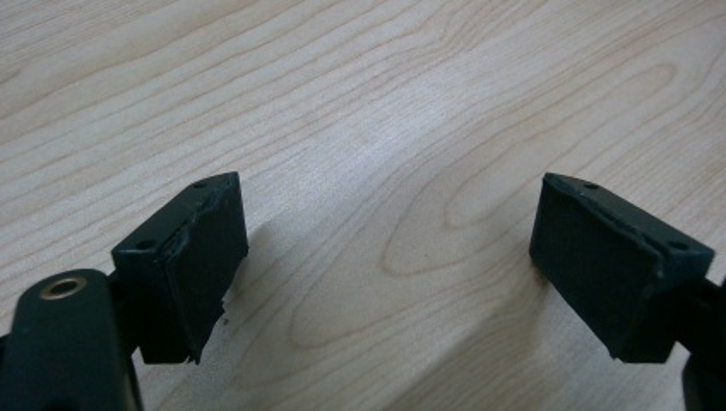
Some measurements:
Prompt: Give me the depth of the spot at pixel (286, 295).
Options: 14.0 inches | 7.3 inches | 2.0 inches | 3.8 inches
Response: 3.8 inches

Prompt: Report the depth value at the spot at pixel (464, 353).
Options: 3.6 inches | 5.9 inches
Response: 3.6 inches

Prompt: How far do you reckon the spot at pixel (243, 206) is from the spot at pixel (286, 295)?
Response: 1.1 inches.

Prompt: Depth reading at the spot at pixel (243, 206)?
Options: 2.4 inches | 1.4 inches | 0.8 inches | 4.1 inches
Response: 4.1 inches

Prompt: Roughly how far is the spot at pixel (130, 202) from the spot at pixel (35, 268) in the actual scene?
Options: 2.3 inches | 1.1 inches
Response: 1.1 inches

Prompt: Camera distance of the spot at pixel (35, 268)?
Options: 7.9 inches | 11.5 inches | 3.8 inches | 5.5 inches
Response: 3.8 inches

